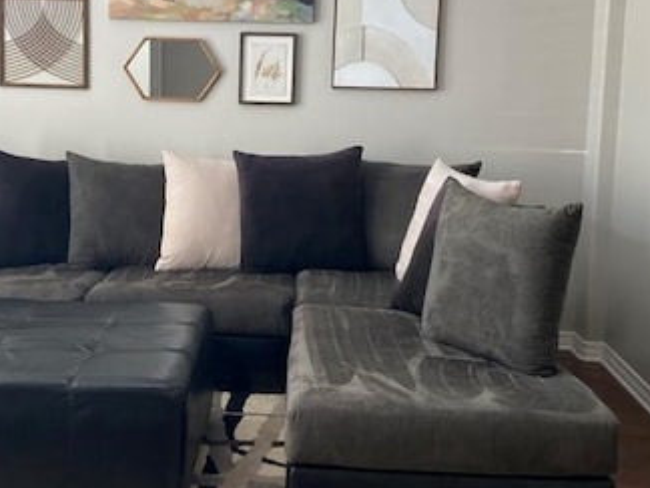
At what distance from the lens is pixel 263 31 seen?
4.48 m

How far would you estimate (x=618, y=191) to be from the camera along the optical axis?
4.48 meters

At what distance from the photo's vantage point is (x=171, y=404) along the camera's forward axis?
2.61 meters

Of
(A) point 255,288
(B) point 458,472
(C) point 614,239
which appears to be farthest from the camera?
(C) point 614,239

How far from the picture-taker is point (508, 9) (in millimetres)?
4507

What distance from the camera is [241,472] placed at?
318 cm

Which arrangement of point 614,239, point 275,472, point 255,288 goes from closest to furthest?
point 275,472 → point 255,288 → point 614,239

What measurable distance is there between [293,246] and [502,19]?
1.48 m

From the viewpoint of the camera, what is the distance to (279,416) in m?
3.67

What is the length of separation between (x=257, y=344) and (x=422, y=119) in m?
1.44

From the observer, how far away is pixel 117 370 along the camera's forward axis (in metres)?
2.71

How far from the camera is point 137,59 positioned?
4.49 meters

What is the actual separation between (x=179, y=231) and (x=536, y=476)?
1.92 m

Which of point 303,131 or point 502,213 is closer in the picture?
point 502,213

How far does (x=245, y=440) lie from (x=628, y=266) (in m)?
1.90

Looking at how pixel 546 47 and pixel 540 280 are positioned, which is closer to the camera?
pixel 540 280

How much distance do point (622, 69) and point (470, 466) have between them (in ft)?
7.96

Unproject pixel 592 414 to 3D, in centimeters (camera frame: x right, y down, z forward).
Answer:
(70, 45, 270)

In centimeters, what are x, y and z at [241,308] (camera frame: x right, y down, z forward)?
(-32, 25, 376)

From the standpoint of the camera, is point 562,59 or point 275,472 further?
point 562,59

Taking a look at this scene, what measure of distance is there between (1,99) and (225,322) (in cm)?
172

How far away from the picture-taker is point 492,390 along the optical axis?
9.17 feet

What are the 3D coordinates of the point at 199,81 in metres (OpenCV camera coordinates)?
(-0.59, -0.77, 4.53)
